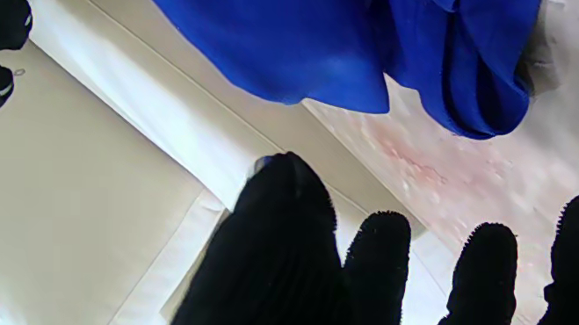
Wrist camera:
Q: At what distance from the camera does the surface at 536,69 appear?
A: about 189 millimeters
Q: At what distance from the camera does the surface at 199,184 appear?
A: about 565 millimeters
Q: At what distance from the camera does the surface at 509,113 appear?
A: about 202 millimeters
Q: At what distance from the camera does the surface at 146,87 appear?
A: about 586 millimeters
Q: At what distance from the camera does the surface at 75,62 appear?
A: about 608 millimeters
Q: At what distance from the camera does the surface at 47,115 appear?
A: about 584 millimeters
